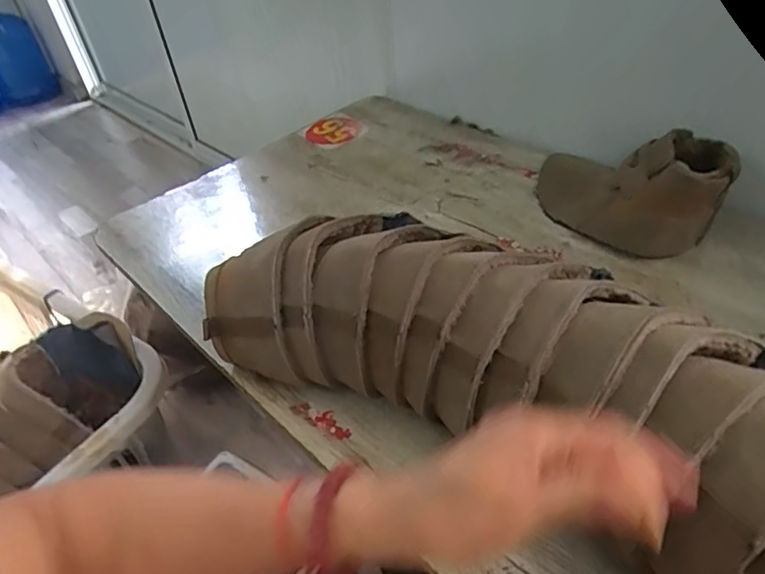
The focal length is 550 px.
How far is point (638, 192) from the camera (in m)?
0.631
